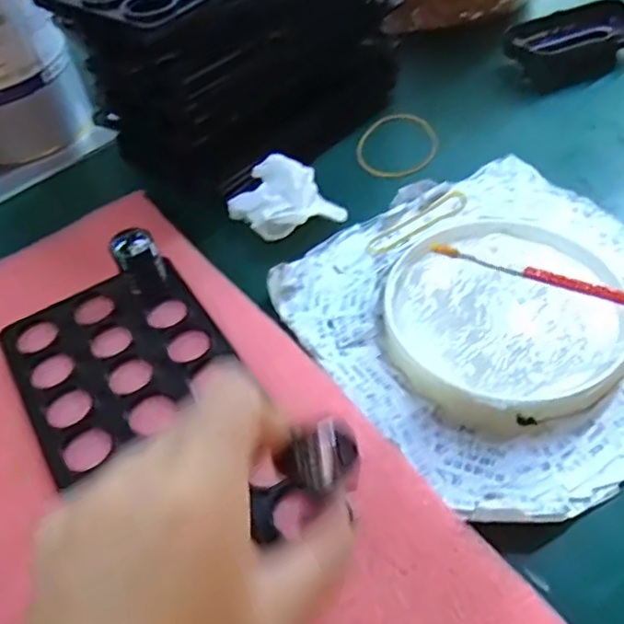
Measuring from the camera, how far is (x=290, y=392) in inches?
11.80

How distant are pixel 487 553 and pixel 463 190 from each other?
0.23m

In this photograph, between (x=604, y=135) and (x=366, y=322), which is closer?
(x=366, y=322)

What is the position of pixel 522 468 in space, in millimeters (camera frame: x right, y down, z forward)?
(92, 69, 274)

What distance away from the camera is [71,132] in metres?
0.47

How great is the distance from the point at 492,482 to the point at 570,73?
1.127ft

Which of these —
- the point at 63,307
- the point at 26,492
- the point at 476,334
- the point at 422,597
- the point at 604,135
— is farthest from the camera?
the point at 604,135

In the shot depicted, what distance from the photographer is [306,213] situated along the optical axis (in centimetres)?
36.9

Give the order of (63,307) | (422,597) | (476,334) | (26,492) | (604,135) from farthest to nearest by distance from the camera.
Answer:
(604,135) > (63,307) > (476,334) > (26,492) > (422,597)

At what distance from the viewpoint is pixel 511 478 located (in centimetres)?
27.1

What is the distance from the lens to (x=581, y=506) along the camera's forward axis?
261mm

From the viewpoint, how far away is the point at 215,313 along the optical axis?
1.099 feet

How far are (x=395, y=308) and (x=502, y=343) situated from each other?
56 mm

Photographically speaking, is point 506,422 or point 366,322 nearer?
point 506,422

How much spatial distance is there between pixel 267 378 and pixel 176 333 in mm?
58

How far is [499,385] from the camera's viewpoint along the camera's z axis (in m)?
0.29

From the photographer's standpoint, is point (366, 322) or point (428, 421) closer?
point (428, 421)

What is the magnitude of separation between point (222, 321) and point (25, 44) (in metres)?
0.24

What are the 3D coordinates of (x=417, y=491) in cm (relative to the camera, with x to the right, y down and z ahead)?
(4.4, 7.5, 26.2)

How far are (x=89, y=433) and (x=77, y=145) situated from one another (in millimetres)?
302

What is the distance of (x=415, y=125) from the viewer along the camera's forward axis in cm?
44.8

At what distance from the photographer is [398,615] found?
0.23m

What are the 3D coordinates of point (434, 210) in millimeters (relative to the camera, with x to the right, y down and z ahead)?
(76, -63, 386)
